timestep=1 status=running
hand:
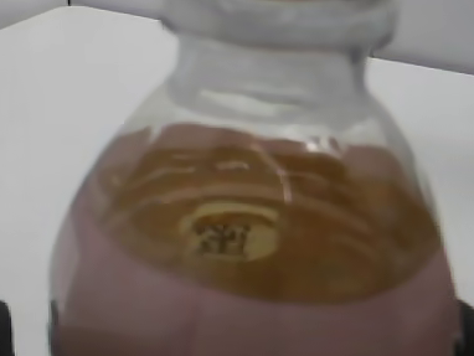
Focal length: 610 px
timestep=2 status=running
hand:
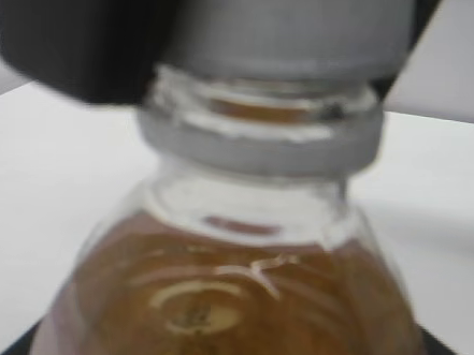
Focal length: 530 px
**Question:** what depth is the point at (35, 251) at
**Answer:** Roughly 0.340 meters from the viewpoint.

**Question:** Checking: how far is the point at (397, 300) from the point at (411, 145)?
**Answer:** About 0.259 meters apart.

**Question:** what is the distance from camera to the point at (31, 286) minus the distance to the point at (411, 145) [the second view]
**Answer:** Estimated -0.238 meters.

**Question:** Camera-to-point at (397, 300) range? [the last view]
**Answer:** 0.326 meters or so.

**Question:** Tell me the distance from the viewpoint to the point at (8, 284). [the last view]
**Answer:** That's 0.308 meters.

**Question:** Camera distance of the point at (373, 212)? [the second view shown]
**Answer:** Roughly 0.422 meters.

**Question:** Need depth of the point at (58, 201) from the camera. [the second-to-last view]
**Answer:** I'd say 0.358 meters.

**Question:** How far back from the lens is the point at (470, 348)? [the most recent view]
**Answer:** Looks like 0.293 meters.

